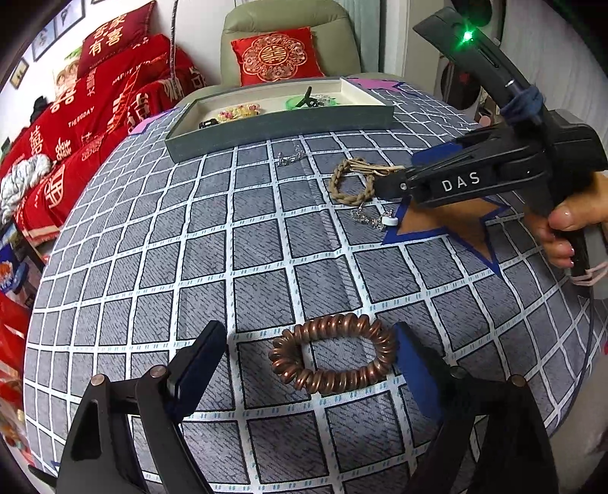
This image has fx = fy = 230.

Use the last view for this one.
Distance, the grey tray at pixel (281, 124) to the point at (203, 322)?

8.9 inches

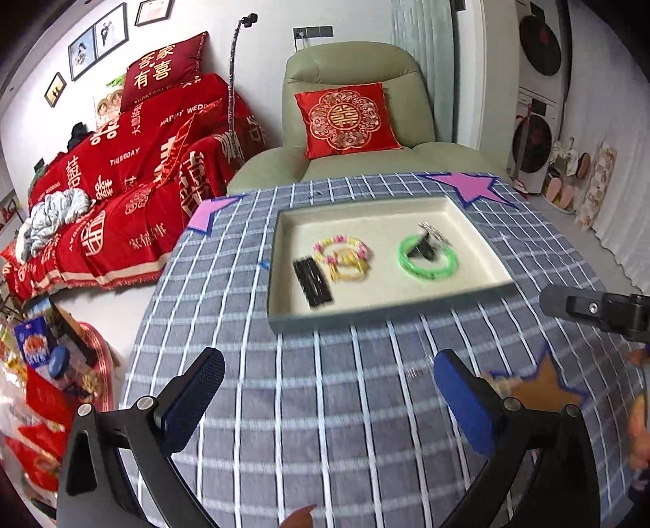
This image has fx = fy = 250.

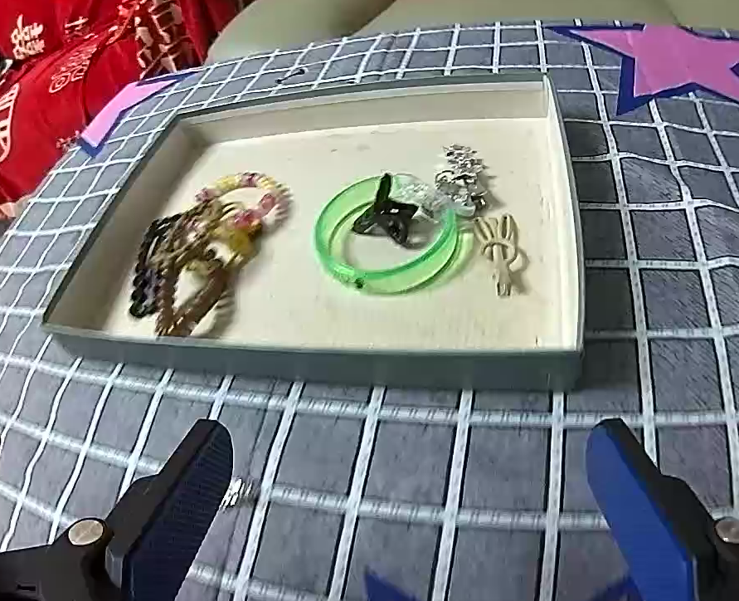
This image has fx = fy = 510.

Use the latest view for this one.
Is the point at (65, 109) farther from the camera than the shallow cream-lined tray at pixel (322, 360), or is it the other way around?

The point at (65, 109)

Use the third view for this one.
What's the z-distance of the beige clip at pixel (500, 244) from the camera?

10.0 inches

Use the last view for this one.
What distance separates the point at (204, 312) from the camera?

10.7 inches

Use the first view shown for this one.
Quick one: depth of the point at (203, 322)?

5.0 inches

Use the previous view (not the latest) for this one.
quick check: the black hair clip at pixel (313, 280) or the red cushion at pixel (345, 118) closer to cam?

The black hair clip

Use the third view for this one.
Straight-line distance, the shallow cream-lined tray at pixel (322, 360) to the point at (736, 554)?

6.7 inches

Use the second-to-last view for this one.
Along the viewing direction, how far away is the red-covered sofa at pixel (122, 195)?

39.5 inches

